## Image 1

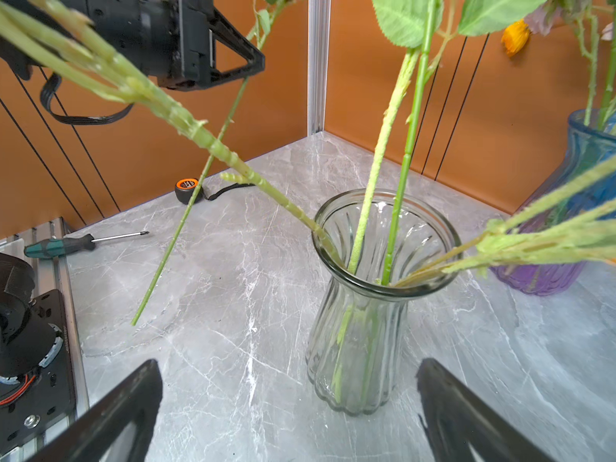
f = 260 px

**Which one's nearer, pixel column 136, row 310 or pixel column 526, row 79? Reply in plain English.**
The nearer one is pixel column 136, row 310.

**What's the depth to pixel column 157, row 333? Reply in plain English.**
Looks like 351 millimetres.

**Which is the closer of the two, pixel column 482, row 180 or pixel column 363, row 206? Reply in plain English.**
Pixel column 363, row 206, it seems.

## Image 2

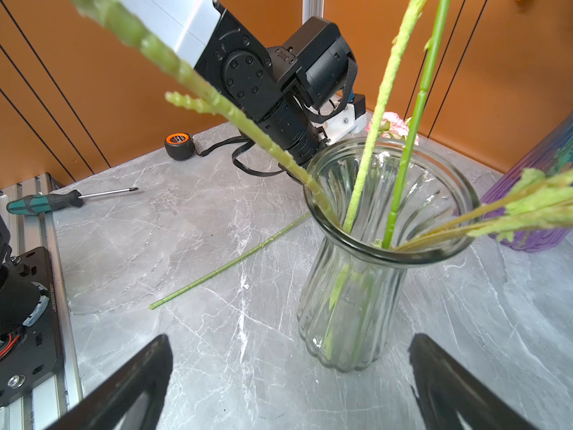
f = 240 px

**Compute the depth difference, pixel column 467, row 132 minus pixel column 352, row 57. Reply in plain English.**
It's 271 millimetres farther away.

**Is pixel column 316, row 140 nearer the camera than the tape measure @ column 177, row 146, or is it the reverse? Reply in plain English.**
Should be pixel column 316, row 140.

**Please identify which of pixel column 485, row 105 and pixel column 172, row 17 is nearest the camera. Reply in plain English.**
Pixel column 172, row 17 is nearer the lens.

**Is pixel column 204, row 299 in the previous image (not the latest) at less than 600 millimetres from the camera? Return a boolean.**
true

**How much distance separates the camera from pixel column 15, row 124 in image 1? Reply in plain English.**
Looks like 412 millimetres.

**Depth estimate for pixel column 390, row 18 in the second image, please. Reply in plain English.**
I'd say 533 millimetres.

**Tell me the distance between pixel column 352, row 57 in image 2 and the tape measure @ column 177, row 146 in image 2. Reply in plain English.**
Somewhere around 386 millimetres.

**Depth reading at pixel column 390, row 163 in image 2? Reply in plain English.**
Its depth is about 172 millimetres.

